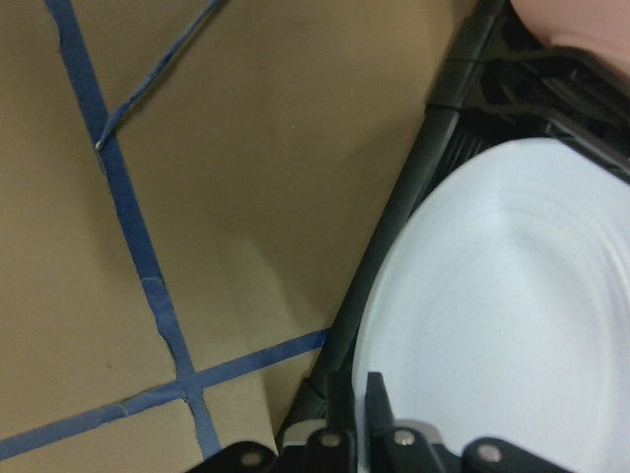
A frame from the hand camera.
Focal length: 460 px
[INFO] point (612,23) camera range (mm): 190
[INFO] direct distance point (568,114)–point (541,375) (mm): 126
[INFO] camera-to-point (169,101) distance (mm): 196
